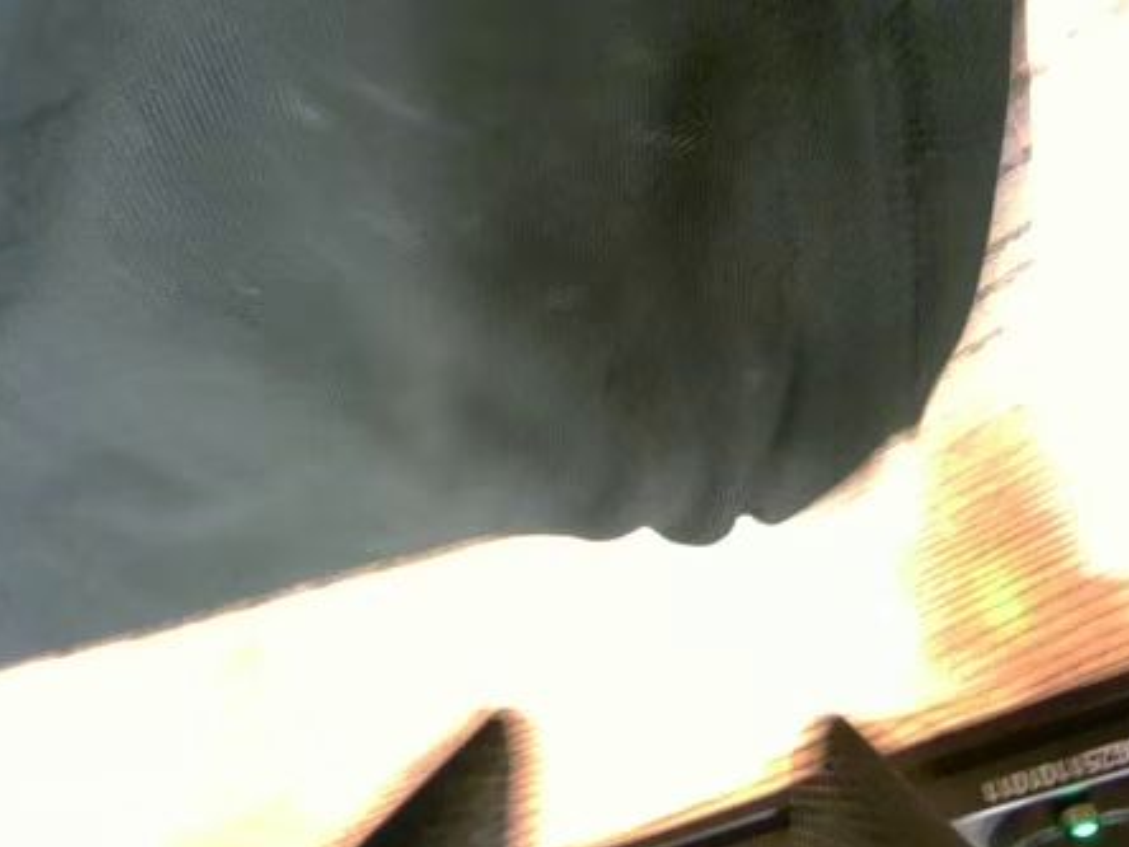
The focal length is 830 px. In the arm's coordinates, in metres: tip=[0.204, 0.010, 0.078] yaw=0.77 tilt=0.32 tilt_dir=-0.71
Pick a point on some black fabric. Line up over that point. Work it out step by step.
Black fabric: at (362, 278)
Where the gripper would land: (653, 330)
Error right in the image ≈ -0.054 m
Error up in the image ≈ 0.009 m
Image right, in the arm's axes = (cos(yaw), sin(yaw)) = (cos(0.77), sin(0.77)) = (0.718, 0.696)
Image up, in the arm's axes = (-sin(yaw), cos(yaw)) = (-0.696, 0.718)
Move = error right · image right + error up · image up = -0.054 · (0.718, 0.696) + 0.009 · (-0.696, 0.718) = (-0.045, -0.031) m
Goal = tip + move = (0.204, 0.010) + (-0.045, -0.031) = (0.159, -0.021) m
Distance to move = √((-0.045)² + (-0.031)²) = 0.055 m
Lined up already (within 0.02 m)? 0.055 ≥ 0.02, so no
